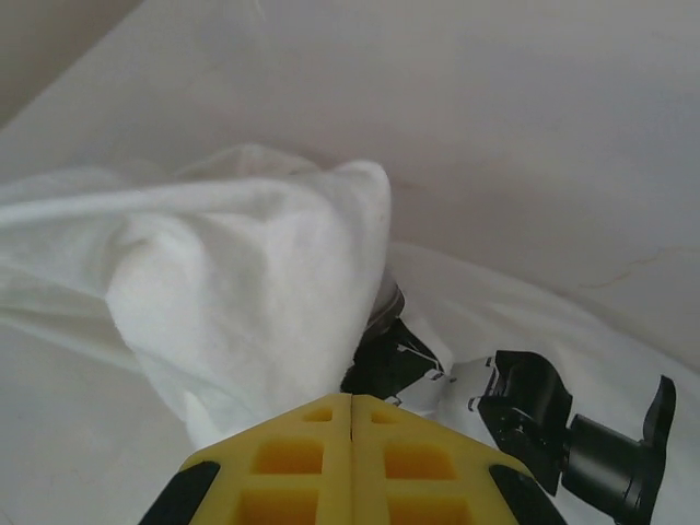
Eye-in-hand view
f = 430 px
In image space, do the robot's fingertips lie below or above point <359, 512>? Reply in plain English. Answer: In the photo, the robot's fingertips are above point <359, 512>.
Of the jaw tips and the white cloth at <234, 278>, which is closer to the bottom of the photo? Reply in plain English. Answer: The jaw tips are closer to the bottom edge than the white cloth at <234, 278>.
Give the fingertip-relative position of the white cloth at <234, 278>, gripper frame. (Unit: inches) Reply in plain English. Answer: The hand-frame displacement from the fingertips to the white cloth at <234, 278> is 1.6 in to the left, 0.1 in up and 2.2 in forward.
